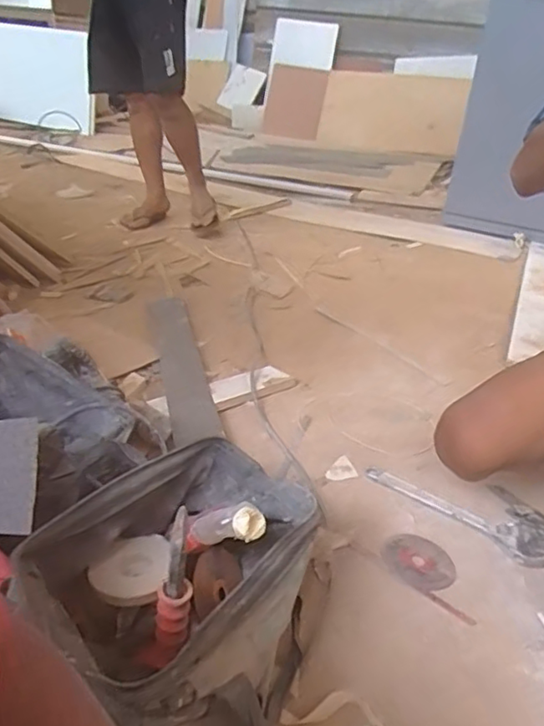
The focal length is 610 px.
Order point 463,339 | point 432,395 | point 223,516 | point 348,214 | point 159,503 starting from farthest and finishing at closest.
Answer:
point 348,214, point 463,339, point 432,395, point 159,503, point 223,516

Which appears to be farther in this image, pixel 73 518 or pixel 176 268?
pixel 176 268

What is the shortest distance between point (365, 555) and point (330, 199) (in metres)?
2.273

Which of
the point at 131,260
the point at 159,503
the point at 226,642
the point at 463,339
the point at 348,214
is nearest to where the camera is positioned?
the point at 226,642

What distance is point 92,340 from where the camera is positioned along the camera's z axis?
140.1 centimetres

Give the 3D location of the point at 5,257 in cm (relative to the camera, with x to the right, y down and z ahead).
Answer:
(-70.4, -28.0, 157.6)

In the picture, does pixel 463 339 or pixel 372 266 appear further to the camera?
pixel 372 266

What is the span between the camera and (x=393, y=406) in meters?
1.204

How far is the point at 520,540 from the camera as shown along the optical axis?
0.886m

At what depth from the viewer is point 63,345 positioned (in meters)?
0.983

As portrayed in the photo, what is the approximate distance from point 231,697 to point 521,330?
49.70 inches

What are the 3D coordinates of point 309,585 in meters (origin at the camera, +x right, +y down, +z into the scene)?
(0.047, 0.279, 0.782)

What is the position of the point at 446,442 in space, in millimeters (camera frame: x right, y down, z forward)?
(241, 108, 849)

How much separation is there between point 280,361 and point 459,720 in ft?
2.726

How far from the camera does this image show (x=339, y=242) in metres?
2.245

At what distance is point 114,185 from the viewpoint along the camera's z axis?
274.0 centimetres

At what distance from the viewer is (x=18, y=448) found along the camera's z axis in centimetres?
66.4

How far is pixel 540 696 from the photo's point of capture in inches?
27.06

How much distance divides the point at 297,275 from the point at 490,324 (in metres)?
0.601

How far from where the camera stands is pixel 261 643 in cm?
58.9

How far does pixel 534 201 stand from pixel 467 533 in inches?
67.76

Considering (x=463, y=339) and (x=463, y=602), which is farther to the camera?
(x=463, y=339)

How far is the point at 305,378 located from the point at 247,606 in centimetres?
72.4
